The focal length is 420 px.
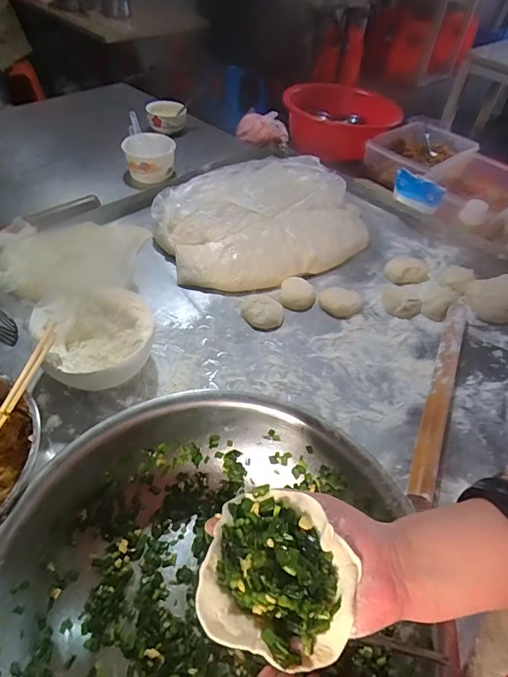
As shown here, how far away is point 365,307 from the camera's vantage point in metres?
0.730

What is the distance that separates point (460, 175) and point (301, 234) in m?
0.539

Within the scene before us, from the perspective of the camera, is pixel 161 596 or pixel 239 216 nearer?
pixel 161 596

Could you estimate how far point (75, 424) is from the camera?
0.558 metres

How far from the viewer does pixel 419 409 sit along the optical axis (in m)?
0.597

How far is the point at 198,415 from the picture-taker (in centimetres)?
47.7

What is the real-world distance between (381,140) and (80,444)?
1.105 meters

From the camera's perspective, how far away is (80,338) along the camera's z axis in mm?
610

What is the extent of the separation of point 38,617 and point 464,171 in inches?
47.09

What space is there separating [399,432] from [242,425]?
0.762 feet

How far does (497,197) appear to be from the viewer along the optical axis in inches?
42.63

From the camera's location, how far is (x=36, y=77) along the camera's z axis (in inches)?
89.12

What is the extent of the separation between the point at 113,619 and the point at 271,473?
217 mm

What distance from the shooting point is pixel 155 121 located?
107.3 cm

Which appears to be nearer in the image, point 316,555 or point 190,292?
point 316,555

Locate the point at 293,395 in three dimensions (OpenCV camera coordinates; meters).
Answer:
(0.057, 0.083, 0.602)

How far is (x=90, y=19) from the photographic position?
188.8cm

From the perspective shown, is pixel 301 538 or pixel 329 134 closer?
pixel 301 538

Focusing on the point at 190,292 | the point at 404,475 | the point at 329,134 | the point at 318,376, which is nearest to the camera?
the point at 404,475

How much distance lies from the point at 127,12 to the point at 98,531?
2290mm

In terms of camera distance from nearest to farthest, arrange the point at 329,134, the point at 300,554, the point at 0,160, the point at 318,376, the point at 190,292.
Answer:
1. the point at 300,554
2. the point at 318,376
3. the point at 190,292
4. the point at 0,160
5. the point at 329,134

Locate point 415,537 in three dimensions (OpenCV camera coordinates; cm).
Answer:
(11.8, 14.5, 30.2)

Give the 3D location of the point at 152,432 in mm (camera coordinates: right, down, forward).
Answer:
(-114, 106, 468)
